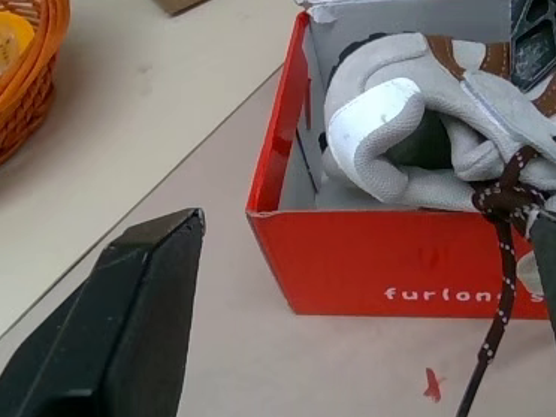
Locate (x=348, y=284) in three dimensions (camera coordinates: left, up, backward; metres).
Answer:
(-0.032, -0.034, -0.265)

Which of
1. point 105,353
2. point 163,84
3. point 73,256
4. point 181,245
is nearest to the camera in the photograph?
point 105,353

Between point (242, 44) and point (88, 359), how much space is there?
1.394ft

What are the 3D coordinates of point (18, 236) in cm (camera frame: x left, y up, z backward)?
(16.3, -1.8, -38.1)

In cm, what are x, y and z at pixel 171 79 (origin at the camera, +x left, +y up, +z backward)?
(8.1, 9.8, -45.3)

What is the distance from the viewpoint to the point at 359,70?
0.212 metres

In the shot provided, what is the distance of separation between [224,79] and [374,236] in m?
0.242

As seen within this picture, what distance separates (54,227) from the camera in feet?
1.240

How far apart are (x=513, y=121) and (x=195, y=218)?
0.117 m

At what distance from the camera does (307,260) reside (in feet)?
0.844

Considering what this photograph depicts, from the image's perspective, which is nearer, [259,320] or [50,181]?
[259,320]

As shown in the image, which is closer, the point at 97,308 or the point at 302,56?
the point at 97,308

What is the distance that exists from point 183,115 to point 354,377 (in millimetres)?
235

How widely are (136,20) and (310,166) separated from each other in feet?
0.964

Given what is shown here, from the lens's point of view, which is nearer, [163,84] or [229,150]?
[229,150]

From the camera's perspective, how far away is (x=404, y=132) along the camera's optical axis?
0.190m

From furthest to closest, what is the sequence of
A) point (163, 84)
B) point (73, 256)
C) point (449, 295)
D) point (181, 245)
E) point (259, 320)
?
point (163, 84), point (73, 256), point (259, 320), point (449, 295), point (181, 245)

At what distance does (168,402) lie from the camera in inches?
3.19

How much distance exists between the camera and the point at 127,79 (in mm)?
467

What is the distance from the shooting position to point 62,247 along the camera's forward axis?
366 mm

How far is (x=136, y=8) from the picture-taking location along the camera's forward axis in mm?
535

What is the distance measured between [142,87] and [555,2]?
0.334 metres

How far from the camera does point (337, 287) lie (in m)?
0.269
